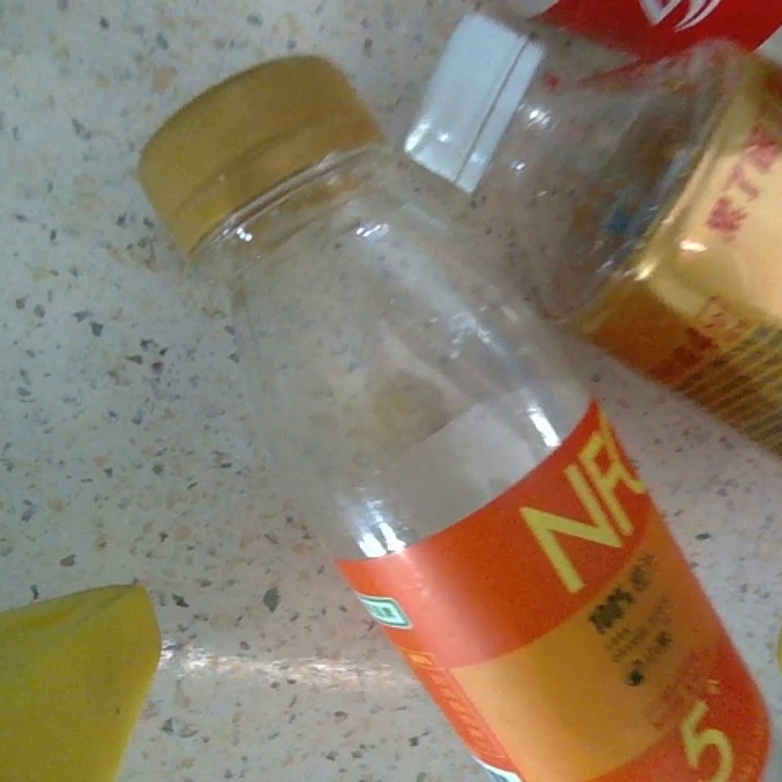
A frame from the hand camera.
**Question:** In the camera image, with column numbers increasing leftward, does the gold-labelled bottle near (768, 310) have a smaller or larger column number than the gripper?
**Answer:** smaller

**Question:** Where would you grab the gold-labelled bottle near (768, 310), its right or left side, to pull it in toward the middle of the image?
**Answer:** left

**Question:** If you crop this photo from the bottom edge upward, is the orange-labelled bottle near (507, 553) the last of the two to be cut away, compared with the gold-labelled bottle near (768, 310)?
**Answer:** no

